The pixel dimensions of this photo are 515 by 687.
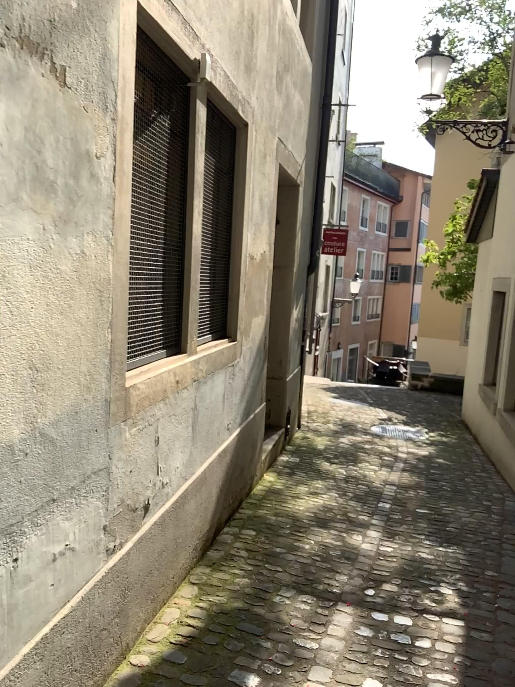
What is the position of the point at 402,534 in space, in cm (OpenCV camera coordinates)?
(91, 122, 364)

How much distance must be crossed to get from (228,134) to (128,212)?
1.55 metres

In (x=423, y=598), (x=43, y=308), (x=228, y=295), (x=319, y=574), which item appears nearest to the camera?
(x=43, y=308)

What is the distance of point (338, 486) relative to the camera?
4.60 metres

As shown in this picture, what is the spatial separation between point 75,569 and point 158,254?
48.9 inches

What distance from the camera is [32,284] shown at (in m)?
1.43

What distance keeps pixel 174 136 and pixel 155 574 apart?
188 centimetres

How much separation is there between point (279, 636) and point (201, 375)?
1.23m

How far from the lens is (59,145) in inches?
58.5

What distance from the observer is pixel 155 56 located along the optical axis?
7.19 feet

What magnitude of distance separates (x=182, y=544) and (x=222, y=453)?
705mm

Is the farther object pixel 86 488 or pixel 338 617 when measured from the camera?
pixel 338 617

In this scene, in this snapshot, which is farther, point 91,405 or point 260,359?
point 260,359

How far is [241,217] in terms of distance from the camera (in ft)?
11.4

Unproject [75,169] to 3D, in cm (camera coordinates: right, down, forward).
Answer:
(-50, -47, 157)

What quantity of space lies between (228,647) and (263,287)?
8.57ft

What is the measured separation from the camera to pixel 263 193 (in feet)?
12.9

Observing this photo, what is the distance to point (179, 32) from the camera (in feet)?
7.35

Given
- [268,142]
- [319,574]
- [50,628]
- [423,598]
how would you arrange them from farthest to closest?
[268,142] → [319,574] → [423,598] → [50,628]

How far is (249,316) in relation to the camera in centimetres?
391

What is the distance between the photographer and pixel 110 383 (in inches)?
74.9

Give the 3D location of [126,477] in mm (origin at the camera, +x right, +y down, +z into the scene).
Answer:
(-483, 496, 2084)

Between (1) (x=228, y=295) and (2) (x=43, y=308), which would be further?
(1) (x=228, y=295)
